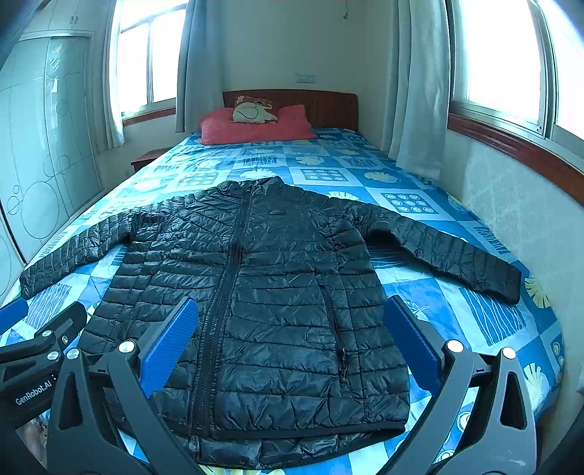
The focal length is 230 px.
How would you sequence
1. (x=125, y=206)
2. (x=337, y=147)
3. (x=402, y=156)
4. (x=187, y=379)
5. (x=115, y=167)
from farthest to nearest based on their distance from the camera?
(x=115, y=167), (x=337, y=147), (x=402, y=156), (x=125, y=206), (x=187, y=379)

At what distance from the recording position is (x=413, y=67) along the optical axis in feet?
1.926

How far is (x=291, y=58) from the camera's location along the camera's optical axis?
1.511 metres

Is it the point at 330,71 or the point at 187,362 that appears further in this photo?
the point at 330,71

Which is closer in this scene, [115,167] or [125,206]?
[125,206]

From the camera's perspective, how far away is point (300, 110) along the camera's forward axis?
1598 mm

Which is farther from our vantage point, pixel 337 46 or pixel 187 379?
pixel 337 46

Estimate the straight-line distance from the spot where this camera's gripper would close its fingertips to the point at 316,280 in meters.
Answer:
0.254

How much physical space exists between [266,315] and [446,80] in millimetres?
942

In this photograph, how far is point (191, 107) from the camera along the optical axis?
1.566m

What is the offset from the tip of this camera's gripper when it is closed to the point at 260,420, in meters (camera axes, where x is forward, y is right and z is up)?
(0.051, -0.035, -0.160)

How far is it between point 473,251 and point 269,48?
6.759 ft

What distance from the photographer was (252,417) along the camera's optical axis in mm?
181

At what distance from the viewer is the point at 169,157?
1169 millimetres

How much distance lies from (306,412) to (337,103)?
2.048 metres

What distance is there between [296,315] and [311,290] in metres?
0.058

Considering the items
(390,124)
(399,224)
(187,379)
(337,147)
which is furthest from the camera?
(337,147)

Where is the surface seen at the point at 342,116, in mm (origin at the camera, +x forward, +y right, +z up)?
(1732, 437, 1050)

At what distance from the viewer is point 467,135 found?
58.2 cm

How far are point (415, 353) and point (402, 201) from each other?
701mm

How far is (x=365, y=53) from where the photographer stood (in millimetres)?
1415

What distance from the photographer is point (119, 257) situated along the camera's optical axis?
0.415 metres

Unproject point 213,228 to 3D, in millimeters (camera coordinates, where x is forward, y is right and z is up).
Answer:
(504, -182, 19)

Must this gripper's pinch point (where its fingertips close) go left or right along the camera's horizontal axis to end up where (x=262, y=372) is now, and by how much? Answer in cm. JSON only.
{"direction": "left", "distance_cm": 3.6}

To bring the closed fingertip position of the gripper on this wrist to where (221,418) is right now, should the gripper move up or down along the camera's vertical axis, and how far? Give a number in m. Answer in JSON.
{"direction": "down", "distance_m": 0.151}

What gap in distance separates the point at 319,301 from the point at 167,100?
2335mm

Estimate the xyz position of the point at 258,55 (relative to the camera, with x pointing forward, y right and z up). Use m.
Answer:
(1.472, -0.286, 1.569)
